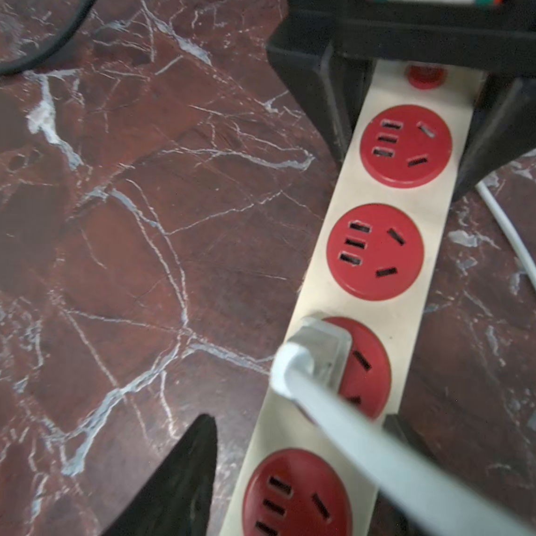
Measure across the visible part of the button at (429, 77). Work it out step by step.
Real span ~ 1.7 cm
Edges: (406, 76), (446, 79)
Span in the image = sqrt((446 - 406)**2 + (79 - 76)**2) = 40 px
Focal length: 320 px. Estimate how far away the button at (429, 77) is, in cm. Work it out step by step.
Depth = focal length * real span / span in the image = 320 * 1.7 / 40 = 13.6 cm
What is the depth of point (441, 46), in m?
0.077
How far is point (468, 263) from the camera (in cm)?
14.7
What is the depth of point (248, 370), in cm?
15.0
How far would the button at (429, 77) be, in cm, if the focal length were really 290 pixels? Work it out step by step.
Depth = focal length * real span / span in the image = 290 * 1.7 / 40 = 12.3 cm
